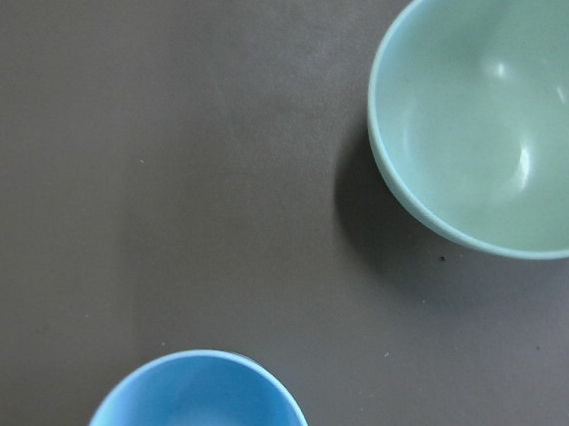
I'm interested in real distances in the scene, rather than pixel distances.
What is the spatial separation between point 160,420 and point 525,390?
183mm

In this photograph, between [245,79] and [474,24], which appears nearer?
[474,24]

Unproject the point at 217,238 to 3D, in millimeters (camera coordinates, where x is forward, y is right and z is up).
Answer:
(246, -36, -14)

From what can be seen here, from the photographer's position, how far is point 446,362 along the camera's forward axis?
0.237m

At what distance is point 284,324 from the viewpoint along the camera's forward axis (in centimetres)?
23.8

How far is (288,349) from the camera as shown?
23.6 cm

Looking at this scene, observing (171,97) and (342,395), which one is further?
(171,97)

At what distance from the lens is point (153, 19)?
0.269 metres

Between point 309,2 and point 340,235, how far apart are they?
0.140 meters

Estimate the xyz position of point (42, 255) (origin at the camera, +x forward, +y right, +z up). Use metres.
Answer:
(0.241, -0.128, -0.022)

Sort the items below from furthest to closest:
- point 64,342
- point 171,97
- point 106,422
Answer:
1. point 171,97
2. point 64,342
3. point 106,422

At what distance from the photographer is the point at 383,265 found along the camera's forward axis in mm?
246

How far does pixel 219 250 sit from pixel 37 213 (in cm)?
10.0

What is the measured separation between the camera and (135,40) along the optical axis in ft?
0.873

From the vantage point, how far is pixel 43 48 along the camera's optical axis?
0.863 feet

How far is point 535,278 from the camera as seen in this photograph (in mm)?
248

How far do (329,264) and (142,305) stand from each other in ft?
0.328

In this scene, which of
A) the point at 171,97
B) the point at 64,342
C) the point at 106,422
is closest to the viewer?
the point at 106,422

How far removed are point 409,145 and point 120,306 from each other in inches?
6.87

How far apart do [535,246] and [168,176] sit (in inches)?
7.25

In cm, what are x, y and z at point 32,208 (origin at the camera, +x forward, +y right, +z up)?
(24.5, -13.6, 0.2)

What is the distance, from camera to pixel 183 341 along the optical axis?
0.771 feet
